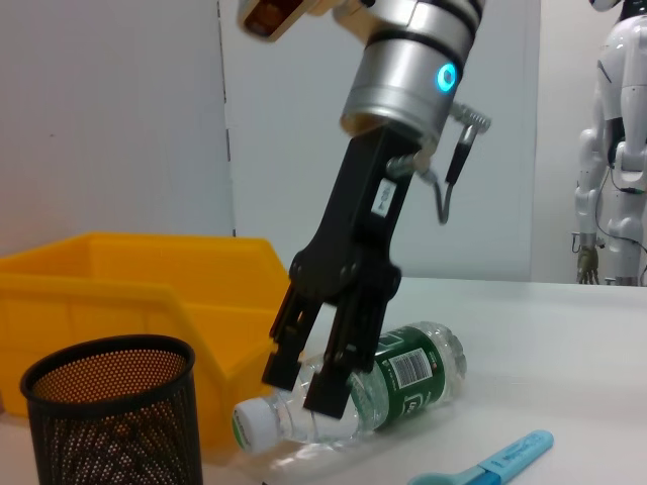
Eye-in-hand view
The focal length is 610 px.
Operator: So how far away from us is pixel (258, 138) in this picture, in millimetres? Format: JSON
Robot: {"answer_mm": 842}
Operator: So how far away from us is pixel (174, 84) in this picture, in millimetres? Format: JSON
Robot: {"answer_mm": 724}
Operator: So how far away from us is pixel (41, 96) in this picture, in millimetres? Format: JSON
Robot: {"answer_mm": 528}
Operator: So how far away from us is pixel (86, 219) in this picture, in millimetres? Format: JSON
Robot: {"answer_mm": 587}
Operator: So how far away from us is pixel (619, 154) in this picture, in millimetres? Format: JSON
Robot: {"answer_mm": 1729}
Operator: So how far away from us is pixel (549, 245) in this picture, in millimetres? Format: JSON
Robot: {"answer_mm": 2438}
